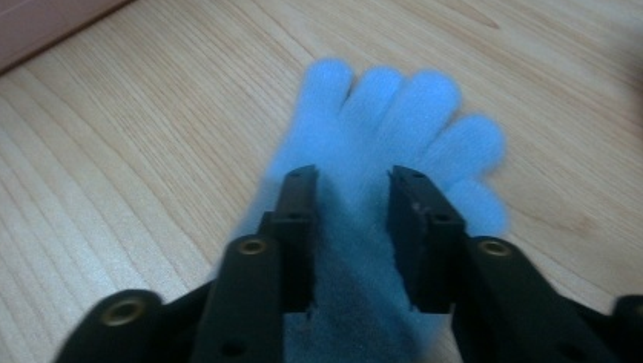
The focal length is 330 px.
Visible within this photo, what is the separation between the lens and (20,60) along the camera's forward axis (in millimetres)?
145

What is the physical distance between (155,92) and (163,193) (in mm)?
47

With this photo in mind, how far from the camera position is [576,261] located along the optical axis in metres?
0.107

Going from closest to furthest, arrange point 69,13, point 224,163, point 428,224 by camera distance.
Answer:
1. point 428,224
2. point 224,163
3. point 69,13

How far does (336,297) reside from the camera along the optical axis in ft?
0.291

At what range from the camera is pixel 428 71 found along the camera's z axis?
138mm

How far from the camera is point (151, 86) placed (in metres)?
0.140

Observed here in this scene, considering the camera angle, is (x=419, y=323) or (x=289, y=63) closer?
(x=419, y=323)

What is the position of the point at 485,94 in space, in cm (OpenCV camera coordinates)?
(6.6, -3.5, 13.5)

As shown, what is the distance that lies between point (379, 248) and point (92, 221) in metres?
0.099

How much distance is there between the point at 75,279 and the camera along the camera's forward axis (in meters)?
0.108

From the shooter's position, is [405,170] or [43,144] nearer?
[405,170]

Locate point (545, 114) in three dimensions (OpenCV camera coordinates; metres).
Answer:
(0.088, -0.026, 0.130)

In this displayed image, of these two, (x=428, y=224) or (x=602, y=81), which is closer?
(x=428, y=224)

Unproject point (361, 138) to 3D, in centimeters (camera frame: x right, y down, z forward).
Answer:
(1.3, -1.4, 10.9)

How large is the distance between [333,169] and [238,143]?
4.4cm

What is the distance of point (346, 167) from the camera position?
103 millimetres

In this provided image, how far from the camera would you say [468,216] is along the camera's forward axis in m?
0.094

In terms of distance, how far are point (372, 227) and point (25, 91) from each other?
0.156m

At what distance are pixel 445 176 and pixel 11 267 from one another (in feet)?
0.471

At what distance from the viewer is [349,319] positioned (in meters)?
0.087

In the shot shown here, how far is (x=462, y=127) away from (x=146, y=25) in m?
0.148

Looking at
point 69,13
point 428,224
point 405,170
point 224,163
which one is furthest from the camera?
point 69,13
